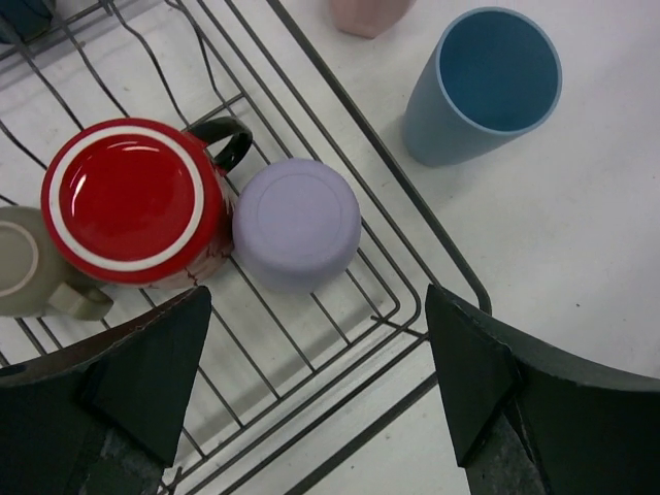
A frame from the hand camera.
Which side of the olive-green mug at [39, 284] would I tap, left or right as seen in the image, to move it closer to the light blue cup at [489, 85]?
left

To move the view from the light blue cup over to the olive-green mug at [39, 284], should the camera pan right or left?
left

Switching this landscape shot to portrait by rotating it 90 degrees to the left, is the lavender tumbler below or above the red mug at [138, 206]?
above

If the red mug at [138, 206] were in the middle of the frame, which direction, left or right, would the camera turn to put the lavender tumbler there instead?
right

Advising a photographer using on-camera flash on two matching objects: which risks being overexposed, the lavender tumbler or the light blue cup?
the lavender tumbler

